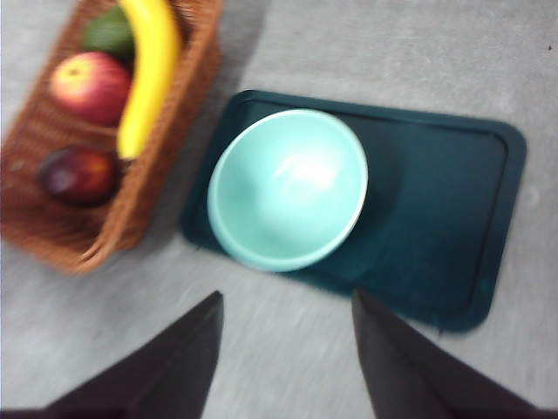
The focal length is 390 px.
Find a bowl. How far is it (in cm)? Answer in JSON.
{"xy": [289, 188], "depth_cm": 34.3}
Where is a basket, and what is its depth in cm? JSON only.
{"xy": [131, 215], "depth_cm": 33.4}
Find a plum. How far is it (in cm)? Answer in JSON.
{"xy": [78, 175], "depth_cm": 35.6}
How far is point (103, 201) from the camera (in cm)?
38.7
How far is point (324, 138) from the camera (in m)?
0.312
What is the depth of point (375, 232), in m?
0.312
